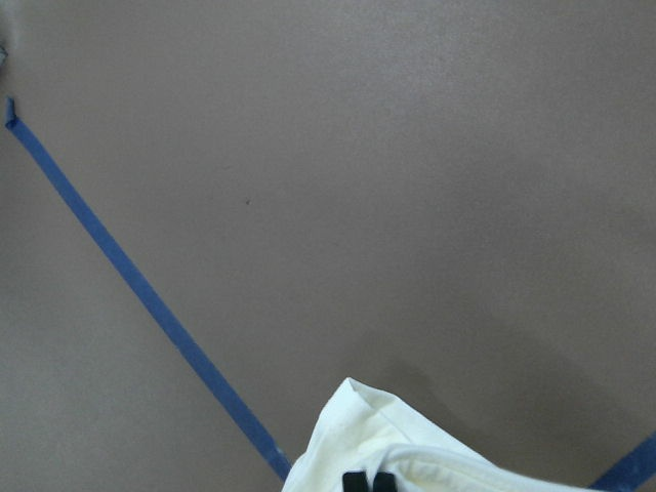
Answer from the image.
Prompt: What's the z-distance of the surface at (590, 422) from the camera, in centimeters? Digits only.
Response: 17.5

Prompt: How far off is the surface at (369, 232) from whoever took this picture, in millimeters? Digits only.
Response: 209

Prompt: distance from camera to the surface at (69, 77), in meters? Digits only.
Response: 0.277

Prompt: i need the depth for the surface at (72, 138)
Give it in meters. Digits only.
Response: 0.274

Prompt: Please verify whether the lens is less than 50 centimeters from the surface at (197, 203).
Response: yes

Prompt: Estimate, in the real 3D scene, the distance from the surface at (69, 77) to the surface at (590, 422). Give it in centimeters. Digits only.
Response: 31.6

